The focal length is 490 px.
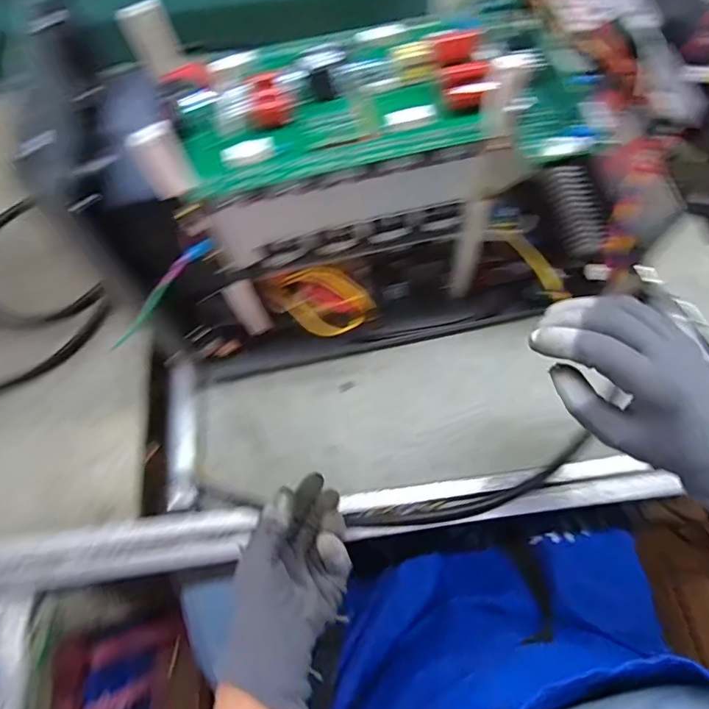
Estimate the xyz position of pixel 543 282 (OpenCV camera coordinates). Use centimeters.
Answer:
(17.1, -6.6, 42.8)

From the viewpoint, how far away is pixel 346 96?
335mm

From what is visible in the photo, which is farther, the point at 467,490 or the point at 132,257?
the point at 467,490

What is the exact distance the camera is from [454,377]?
0.535m

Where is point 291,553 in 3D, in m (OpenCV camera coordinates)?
(-0.050, 0.159, 0.408)

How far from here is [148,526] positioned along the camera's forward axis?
1.636ft

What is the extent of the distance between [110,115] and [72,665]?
622 millimetres

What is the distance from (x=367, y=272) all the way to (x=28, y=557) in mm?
431

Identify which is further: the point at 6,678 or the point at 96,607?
the point at 96,607

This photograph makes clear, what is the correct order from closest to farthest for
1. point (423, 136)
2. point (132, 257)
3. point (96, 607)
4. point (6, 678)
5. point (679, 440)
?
point (679, 440)
point (423, 136)
point (132, 257)
point (6, 678)
point (96, 607)

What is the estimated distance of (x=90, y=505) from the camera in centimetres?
50.9

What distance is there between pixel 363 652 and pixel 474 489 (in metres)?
0.185

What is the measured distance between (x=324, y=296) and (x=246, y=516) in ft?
0.743

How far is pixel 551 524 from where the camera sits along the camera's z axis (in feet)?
1.786

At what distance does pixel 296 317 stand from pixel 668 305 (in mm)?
382

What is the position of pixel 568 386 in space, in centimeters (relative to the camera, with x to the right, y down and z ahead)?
(14.2, 2.1, 31.9)

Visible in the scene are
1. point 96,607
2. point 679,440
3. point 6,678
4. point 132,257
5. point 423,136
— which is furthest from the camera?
point 96,607

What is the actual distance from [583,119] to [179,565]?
1.683ft

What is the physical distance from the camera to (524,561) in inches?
20.57

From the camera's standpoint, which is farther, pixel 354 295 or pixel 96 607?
pixel 96 607

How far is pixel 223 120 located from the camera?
33.1 cm

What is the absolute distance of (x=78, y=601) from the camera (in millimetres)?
495

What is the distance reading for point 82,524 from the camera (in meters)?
0.503
